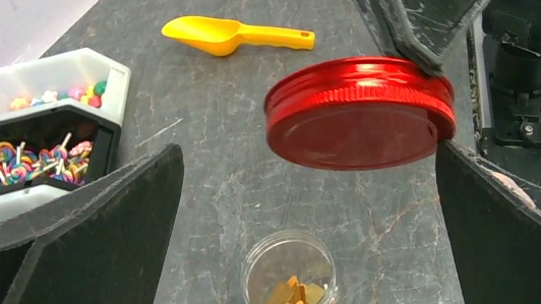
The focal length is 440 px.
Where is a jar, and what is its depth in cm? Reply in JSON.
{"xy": [289, 254], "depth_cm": 32.4}
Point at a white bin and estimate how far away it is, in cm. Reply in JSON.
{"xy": [73, 68], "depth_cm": 60.7}
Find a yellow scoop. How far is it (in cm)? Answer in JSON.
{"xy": [215, 36], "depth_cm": 65.0}
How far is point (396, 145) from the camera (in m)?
0.144
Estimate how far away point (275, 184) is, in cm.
48.4
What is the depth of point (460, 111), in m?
0.527
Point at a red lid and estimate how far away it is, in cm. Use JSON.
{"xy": [358, 112], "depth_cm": 12.3}
